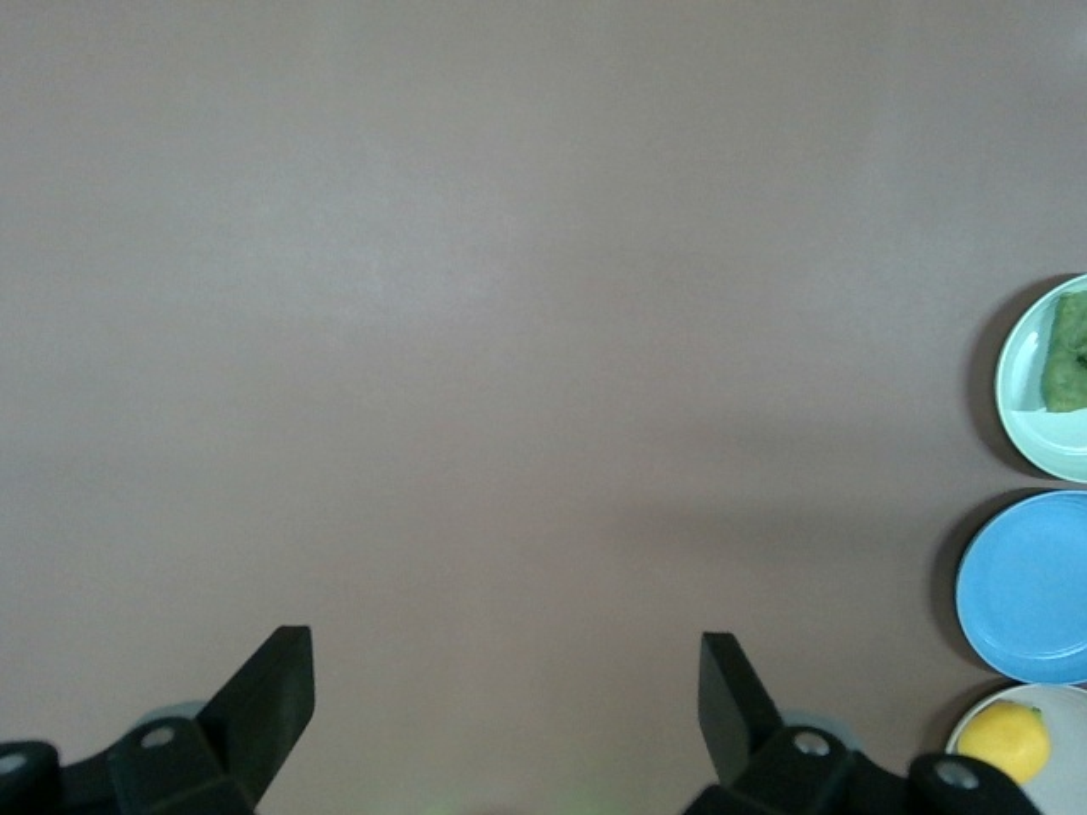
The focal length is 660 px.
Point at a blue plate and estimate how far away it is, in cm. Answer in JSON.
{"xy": [1021, 593], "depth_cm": 64.8}
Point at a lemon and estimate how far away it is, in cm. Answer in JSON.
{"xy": [1006, 734], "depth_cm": 65.0}
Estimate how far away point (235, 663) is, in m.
0.69
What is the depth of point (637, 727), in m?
0.69
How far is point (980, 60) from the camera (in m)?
0.59
